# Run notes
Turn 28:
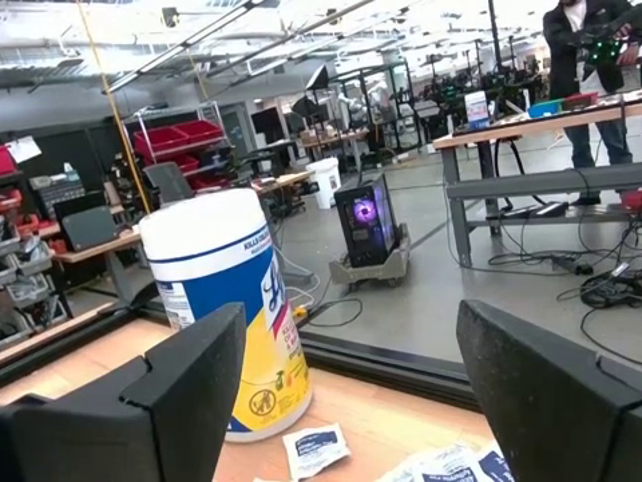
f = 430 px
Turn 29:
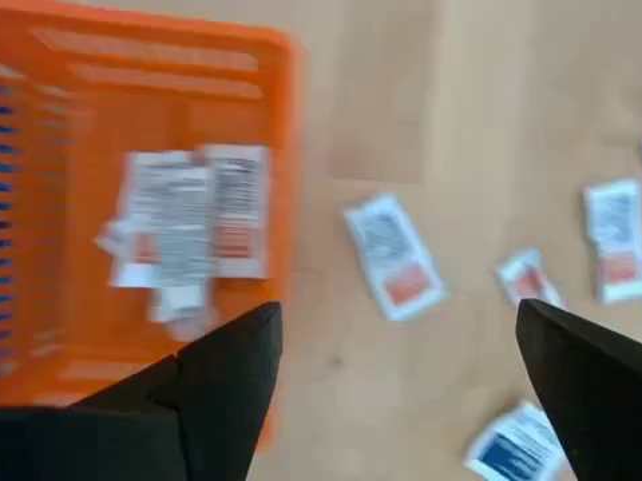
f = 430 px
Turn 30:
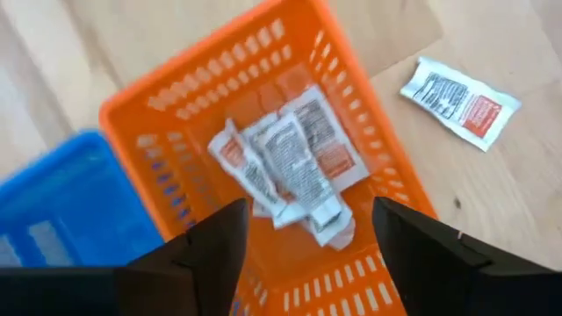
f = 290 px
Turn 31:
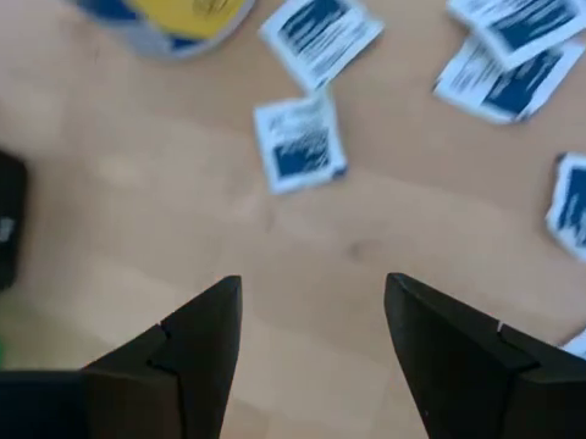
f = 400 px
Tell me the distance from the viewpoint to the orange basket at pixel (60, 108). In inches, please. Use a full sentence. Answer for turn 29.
The orange basket at pixel (60, 108) sits 7.8 in from the camera.
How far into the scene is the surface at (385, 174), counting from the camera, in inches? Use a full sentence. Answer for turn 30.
The camera's distance to the surface at (385, 174) comes out to 5.7 in.
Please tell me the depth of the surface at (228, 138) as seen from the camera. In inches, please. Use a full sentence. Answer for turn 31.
Along the camera's viewing axis, the surface at (228, 138) is 8.7 in out.
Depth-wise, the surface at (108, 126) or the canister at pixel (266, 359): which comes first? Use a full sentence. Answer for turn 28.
Depth-wise, of the surface at (108, 126) and the canister at pixel (266, 359), the nearer is the canister at pixel (266, 359).
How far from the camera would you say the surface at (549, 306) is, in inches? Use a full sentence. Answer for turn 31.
From where the picture was taken, the surface at (549, 306) is about 7.3 in away.
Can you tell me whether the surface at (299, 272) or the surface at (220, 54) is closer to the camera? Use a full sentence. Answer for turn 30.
Of the surface at (299, 272) and the surface at (220, 54), the one in front from the camera's view is the surface at (220, 54).
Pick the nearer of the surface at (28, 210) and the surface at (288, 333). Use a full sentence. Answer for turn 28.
Between the surface at (28, 210) and the surface at (288, 333), the one more in the foreground is the surface at (288, 333).
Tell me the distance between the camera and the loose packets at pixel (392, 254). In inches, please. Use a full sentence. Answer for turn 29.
The z-distance from the camera to the loose packets at pixel (392, 254) is 8.5 in.
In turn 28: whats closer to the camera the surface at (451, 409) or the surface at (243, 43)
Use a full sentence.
Between the surface at (243, 43) and the surface at (451, 409), the nearer to the camera turns out to be the surface at (451, 409).
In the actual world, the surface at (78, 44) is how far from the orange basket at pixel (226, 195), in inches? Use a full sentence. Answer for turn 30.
The actual distance between the surface at (78, 44) and the orange basket at pixel (226, 195) is close to 5.7 in.
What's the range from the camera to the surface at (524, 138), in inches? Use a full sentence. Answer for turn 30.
The surface at (524, 138) has a depth from the camera of 6.4 in.
